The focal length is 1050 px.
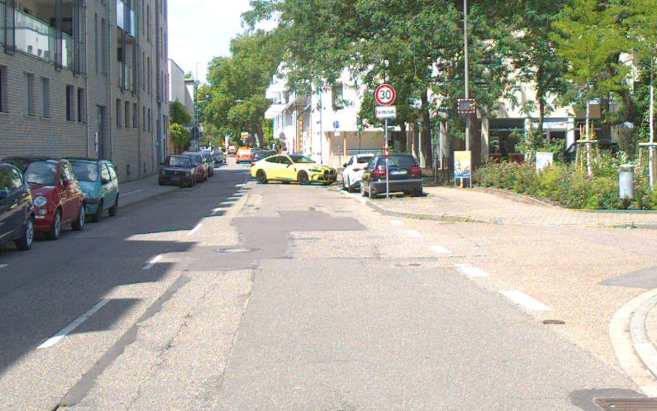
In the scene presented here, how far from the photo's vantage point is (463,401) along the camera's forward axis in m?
6.51

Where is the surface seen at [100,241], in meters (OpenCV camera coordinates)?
(-4.25, 0.62, 19.78)

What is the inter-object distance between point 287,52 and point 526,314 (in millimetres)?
39118

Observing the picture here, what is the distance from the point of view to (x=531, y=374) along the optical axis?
24.0ft

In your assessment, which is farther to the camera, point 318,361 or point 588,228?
point 588,228

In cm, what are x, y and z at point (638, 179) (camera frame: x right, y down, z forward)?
(702, -56, 2349)

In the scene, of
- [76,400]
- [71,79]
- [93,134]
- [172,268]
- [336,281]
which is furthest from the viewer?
[93,134]

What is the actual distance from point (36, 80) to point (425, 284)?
23.2m

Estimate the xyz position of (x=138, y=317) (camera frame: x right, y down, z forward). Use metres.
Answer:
(-1.80, 1.01, 10.05)

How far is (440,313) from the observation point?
32.9ft

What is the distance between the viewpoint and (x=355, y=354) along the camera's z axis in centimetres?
801

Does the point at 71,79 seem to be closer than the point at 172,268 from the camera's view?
No

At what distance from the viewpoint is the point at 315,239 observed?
18.6 meters

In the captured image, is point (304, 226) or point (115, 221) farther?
point (115, 221)

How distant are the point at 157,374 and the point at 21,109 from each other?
24.9 meters

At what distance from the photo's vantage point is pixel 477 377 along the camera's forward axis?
7.25 m

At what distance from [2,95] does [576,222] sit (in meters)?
16.5

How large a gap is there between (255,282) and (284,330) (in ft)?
12.1

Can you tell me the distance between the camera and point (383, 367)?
7.49 metres

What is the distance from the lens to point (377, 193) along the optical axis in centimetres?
3371

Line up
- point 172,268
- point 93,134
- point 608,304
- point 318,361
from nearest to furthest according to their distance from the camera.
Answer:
point 318,361, point 608,304, point 172,268, point 93,134

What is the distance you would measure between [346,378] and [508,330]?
2353 millimetres

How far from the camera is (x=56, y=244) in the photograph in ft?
62.9
